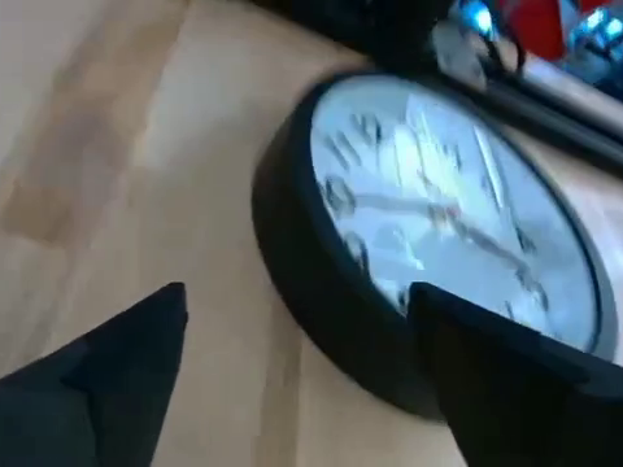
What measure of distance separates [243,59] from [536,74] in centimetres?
35.2

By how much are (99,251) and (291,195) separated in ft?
0.264

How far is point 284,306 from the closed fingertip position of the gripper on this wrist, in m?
0.081

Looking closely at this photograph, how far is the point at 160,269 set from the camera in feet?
0.550

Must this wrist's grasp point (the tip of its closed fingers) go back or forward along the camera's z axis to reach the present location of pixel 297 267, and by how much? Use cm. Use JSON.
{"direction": "forward", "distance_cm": 6.8}

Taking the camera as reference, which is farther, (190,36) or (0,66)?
(190,36)

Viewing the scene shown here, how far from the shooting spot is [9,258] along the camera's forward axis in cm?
14.1

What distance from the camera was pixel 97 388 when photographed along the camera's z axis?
5.8 cm

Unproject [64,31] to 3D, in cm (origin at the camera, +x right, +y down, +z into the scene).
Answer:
(-12.9, -10.6, 20.8)

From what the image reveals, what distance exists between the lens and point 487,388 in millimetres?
80

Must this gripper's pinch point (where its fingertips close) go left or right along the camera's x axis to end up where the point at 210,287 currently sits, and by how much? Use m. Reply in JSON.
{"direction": "left", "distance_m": 0.042}

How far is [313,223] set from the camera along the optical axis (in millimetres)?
169

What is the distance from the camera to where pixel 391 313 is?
161mm

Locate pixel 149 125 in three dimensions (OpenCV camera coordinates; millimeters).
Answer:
(-80, -54, 203)

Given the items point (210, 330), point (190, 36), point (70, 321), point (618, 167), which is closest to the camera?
point (70, 321)

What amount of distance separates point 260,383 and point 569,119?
1.397ft

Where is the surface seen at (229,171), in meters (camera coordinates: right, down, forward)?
(-0.042, -0.031, 0.212)

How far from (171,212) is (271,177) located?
48 mm

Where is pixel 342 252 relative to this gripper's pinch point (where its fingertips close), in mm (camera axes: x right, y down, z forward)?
(12, -12, 56)

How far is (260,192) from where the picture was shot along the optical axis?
0.666 feet

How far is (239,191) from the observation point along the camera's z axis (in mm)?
209

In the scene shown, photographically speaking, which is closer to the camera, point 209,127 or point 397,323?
point 397,323

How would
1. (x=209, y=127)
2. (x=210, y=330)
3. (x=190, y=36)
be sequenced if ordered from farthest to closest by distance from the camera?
(x=190, y=36), (x=209, y=127), (x=210, y=330)

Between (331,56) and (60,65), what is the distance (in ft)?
0.642

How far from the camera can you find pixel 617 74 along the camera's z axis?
9.526 ft

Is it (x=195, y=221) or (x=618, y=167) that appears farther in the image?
(x=618, y=167)

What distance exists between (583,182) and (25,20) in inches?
17.77
